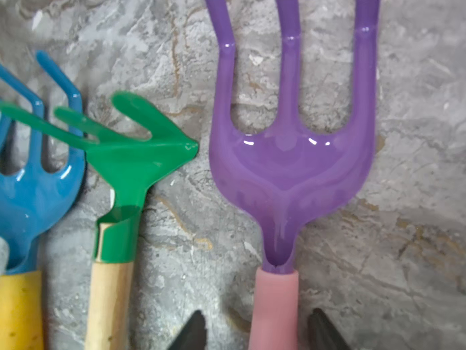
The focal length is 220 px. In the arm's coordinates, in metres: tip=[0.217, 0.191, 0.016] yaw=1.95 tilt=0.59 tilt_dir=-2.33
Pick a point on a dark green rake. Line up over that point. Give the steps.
Dark green rake: pixel (125, 160)
Where the gripper would land: (261, 323)
Offset right in the image ≈ -0.077 m
Offset up in the image ≈ 0.068 m
Image right, in the arm's axes = (cos(yaw), sin(yaw)) = (cos(1.95), sin(1.95)) = (-0.370, 0.929)
Image up, in the arm's axes = (-sin(yaw), cos(yaw)) = (-0.929, -0.370)
Move = offset right × image right + offset up × image up = -0.077 × (-0.370, 0.929) + 0.068 × (-0.929, -0.370) = (-0.035, -0.097) m
Goal = tip + move = (0.217, 0.191) + (-0.035, -0.097) = (0.182, 0.094) m
Distance to move = √((-0.035)² + (-0.097)²) = 0.103 m
Lined up before moving (within 0.02 m)? 0.103 ≥ 0.02, so no
